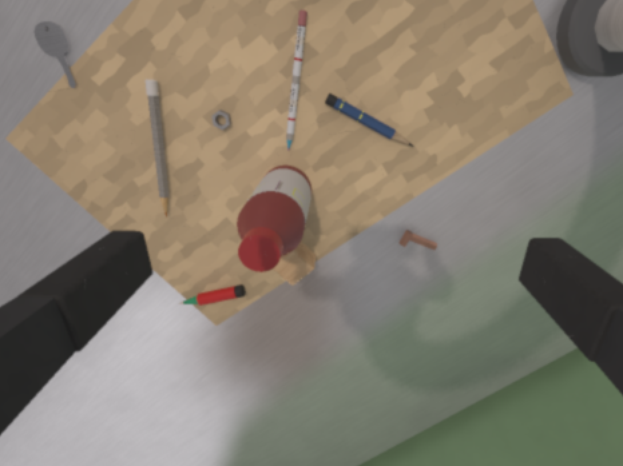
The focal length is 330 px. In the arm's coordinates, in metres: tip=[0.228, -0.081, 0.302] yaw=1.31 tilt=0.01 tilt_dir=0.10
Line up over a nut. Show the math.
Nut: pixel (215, 119)
Where the gripper would land: (336, 125)
Gap right in the picture ~ -0.119 m
Gap up in the picture ~ 0.004 m
Picture right, in the arm's axes = (cos(yaw), sin(yaw)) = (cos(1.31), sin(1.31)) = (0.258, 0.966)
Picture up, in the arm's axes = (-sin(yaw), cos(yaw)) = (-0.966, 0.258)
Move = gap right * picture right + gap up * picture up = -0.119 * (0.258, 0.966) + 0.004 * (-0.966, 0.258) = (-0.035, -0.114) m
New position = tip + move = (0.228, -0.081) + (-0.035, -0.114) = (0.193, -0.195) m
Distance to move = sqrt((-0.035)**2 + (-0.114)**2) = 0.119 m
Lined up to begin with (within 0.02 m)? 0.119 >= 0.02, so no
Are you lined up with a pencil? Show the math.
Pencil: pixel (365, 119)
Where the gripper would land: (336, 125)
Gap right in the picture ~ 0.028 m
Gap up in the picture ~ 0.007 m
Picture right, in the arm's axes = (cos(yaw), sin(yaw)) = (cos(1.31), sin(1.31)) = (0.258, 0.966)
Picture up, in the arm's axes = (-sin(yaw), cos(yaw)) = (-0.966, 0.258)
Move = gap right * picture right + gap up * picture up = 0.028 * (0.258, 0.966) + 0.007 * (-0.966, 0.258) = (0.000, 0.029) m
New position = tip + move = (0.228, -0.081) + (0.000, 0.029) = (0.228, -0.052) m
Distance to move = sqrt(0.000**2 + 0.029**2) = 0.029 m
Lined up (within 0.02 m)? 0.029 >= 0.02, so no
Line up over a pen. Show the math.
Pen: pixel (296, 76)
Where the gripper would land: (336, 125)
Gap right in the picture ~ -0.039 m
Gap up in the picture ~ 0.044 m
Picture right, in the arm's axes = (cos(yaw), sin(yaw)) = (cos(1.31), sin(1.31)) = (0.258, 0.966)
Picture up, in the arm's axes = (-sin(yaw), cos(yaw)) = (-0.966, 0.258)
Move = gap right * picture right + gap up * picture up = -0.039 * (0.258, 0.966) + 0.044 * (-0.966, 0.258) = (-0.053, -0.026) m
New position = tip + move = (0.228, -0.081) + (-0.053, -0.026) = (0.175, -0.107) m
Distance to move = sqrt((-0.053)**2 + (-0.026)**2) = 0.059 m
Lined up to begin with (within 0.02 m)? 0.059 >= 0.02, so no
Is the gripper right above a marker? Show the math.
Marker: pixel (217, 295)
Where the gripper would land: (336, 125)
Gap right in the picture ~ -0.143 m
Gap up in the picture ~ -0.202 m
Picture right, in the arm's axes = (cos(yaw), sin(yaw)) = (cos(1.31), sin(1.31)) = (0.258, 0.966)
Picture up, in the arm's axes = (-sin(yaw), cos(yaw)) = (-0.966, 0.258)
Move = gap right * picture right + gap up * picture up = -0.143 * (0.258, 0.966) + (-0.202) * (-0.966, 0.258) = (0.158, -0.190) m
New position = tip + move = (0.228, -0.081) + (0.158, -0.190) = (0.386, -0.271) m
Distance to move = sqrt(0.158**2 + (-0.190)**2) = 0.247 m
Lined up (within 0.02 m)? 0.247 >= 0.02, so no
